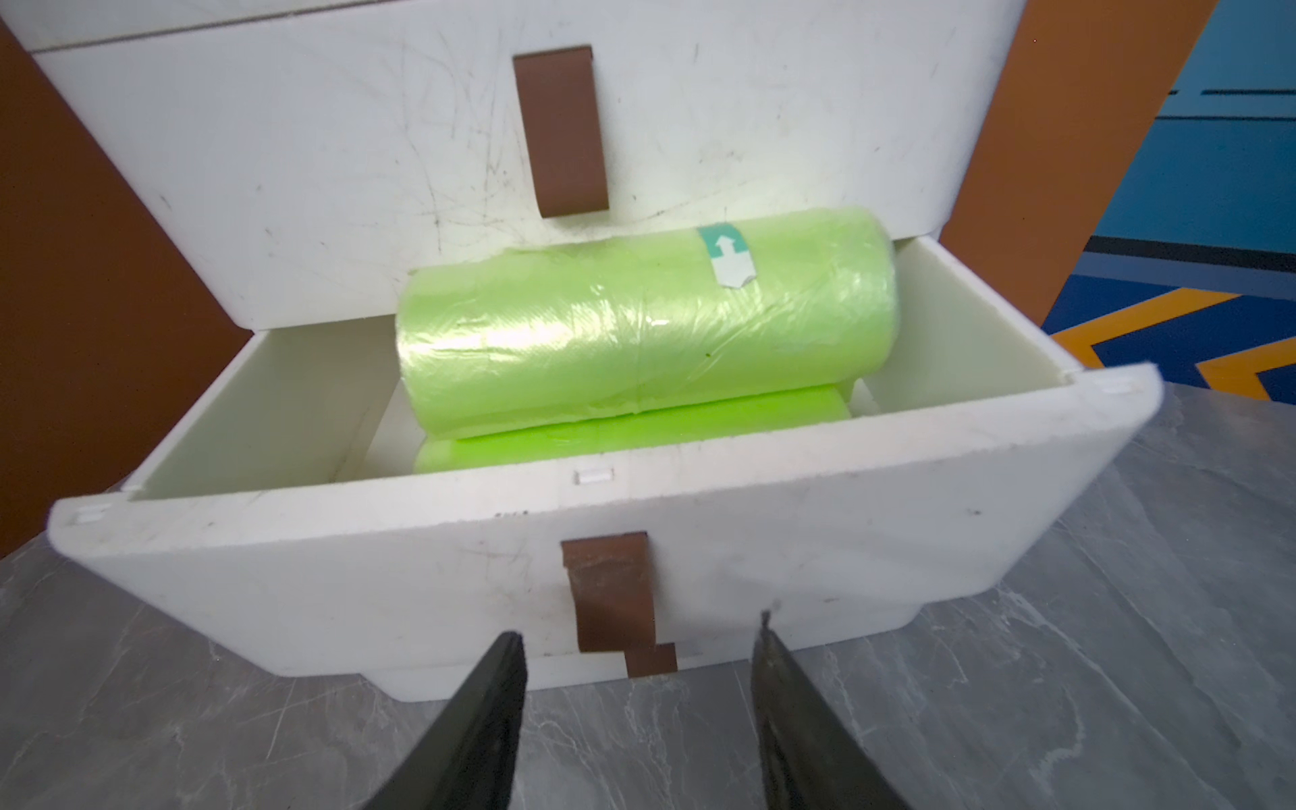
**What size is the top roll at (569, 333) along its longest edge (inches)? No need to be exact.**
close to 5 inches

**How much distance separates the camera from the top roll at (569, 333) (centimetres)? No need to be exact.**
About 12 centimetres.

